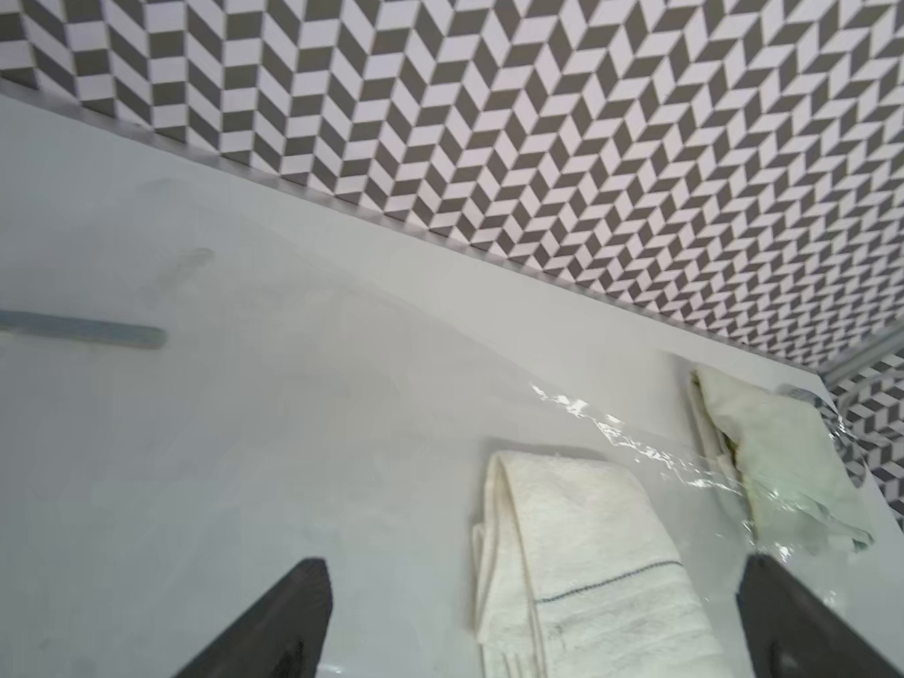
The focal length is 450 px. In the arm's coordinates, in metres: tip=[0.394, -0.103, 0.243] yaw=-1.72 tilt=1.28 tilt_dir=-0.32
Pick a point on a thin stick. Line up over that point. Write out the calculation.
Thin stick: at (9, 320)
Spot straight below the gripper: (284, 672)
Error right in the image ≈ -0.208 m
Error up in the image ≈ 0.152 m
Image right, in the arm's axes = (cos(yaw), sin(yaw)) = (cos(-1.72), sin(-1.72)) = (-0.149, -0.989)
Image up, in the arm's axes = (-sin(yaw), cos(yaw)) = (0.989, -0.149)
Move = error right × image right + error up × image up = -0.208 × (-0.149, -0.989) + 0.152 × (0.989, -0.149) = (0.181, 0.183) m
Goal = tip + move = (0.394, -0.103) + (0.181, 0.183) = (0.575, 0.080) m
Length of the move = √(0.181² + 0.183²) = 0.257 m
Already lined up (within 0.02 m)? 0.257 ≥ 0.02, so no
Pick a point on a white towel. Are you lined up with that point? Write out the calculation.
White towel: at (583, 569)
Spot straight below the gripper: (284, 672)
Error right in the image ≈ 0.204 m
Error up in the image ≈ 0.067 m
Image right, in the arm's axes = (cos(yaw), sin(yaw)) = (cos(-1.72), sin(-1.72)) = (-0.149, -0.989)
Image up, in the arm's axes = (-sin(yaw), cos(yaw)) = (0.989, -0.149)
Move = error right × image right + error up × image up = 0.204 × (-0.149, -0.989) + 0.067 × (0.989, -0.149) = (0.036, -0.212) m
Goal = tip + move = (0.394, -0.103) + (0.036, -0.212) = (0.430, -0.315) m
Length of the move = √(0.036² + (-0.212)²) = 0.215 m
Lined up (within 0.02 m)? 0.215 ≥ 0.02, so no
